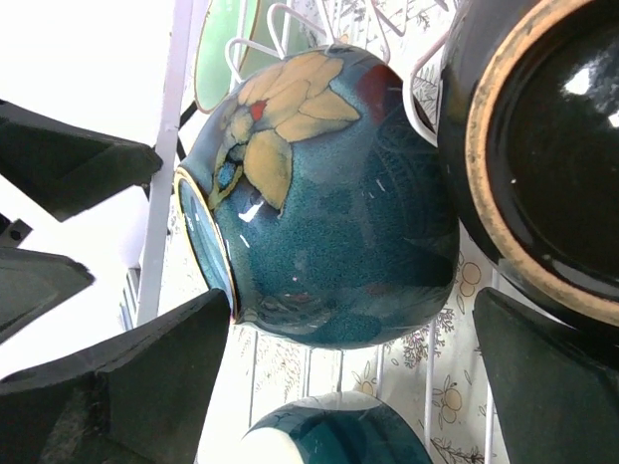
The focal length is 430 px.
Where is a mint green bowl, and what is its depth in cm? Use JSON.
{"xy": [213, 75], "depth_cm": 35.9}
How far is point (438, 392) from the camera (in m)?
0.208
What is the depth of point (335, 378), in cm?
26.9
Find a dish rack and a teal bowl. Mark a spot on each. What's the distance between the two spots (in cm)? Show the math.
Dish rack: pixel (376, 27), depth: about 27.8 cm
Teal bowl: pixel (318, 211), depth: about 12.3 cm
Gap in the image plane: about 13.4 cm
Depth gap = 27.8 - 12.3 = 15.5 cm
Distance = sqrt(gap in the image plane^2 + depth gap^2) = sqrt(13.4^2 + 15.5^2) = 20.5 cm
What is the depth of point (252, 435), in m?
0.183
